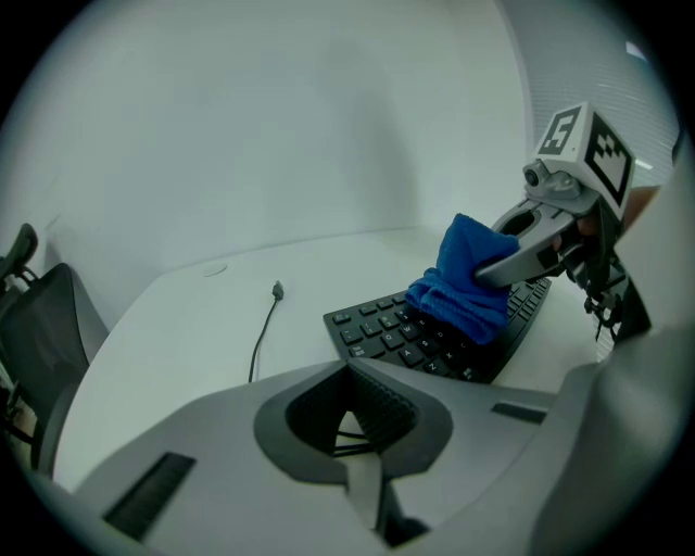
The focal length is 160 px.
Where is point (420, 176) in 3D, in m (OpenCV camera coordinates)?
(0.259, -0.362, 0.502)

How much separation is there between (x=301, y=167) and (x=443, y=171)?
546mm

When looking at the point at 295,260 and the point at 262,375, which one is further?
the point at 295,260

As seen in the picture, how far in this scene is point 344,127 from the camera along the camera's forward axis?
34.4 cm

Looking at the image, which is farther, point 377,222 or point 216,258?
point 377,222

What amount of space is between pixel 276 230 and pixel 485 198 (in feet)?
2.80

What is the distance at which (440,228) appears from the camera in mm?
566

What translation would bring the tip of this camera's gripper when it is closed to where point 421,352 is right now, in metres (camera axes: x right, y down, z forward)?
(0.050, 0.005, 0.006)

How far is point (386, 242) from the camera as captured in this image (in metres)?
0.41

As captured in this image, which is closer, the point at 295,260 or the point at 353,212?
the point at 295,260

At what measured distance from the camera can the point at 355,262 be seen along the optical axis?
0.32m

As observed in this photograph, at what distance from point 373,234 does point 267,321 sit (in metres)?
0.40

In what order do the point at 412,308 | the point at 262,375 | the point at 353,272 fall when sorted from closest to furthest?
the point at 262,375 < the point at 412,308 < the point at 353,272

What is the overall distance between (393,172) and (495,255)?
480mm

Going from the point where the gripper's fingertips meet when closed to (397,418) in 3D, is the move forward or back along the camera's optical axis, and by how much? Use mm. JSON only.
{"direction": "back", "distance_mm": 49}

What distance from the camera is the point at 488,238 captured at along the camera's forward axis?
0.10 m

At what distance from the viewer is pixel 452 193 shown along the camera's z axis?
596 millimetres

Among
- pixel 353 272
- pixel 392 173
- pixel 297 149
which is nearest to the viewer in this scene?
pixel 353 272

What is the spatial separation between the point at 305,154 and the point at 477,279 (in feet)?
1.44

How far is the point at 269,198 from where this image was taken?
357 millimetres

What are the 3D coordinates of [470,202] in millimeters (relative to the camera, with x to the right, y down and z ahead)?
(585, -361, 635)

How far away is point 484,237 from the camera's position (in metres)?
0.10

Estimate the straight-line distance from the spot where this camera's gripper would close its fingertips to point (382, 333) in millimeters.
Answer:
32

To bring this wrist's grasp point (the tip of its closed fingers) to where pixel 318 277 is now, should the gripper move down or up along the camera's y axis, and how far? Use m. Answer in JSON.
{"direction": "up", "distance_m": 0.054}

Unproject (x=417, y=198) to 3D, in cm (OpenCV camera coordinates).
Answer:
(25.2, -29.0, 53.5)

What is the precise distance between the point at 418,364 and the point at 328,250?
0.31 metres

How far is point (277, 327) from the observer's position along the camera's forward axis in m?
0.17
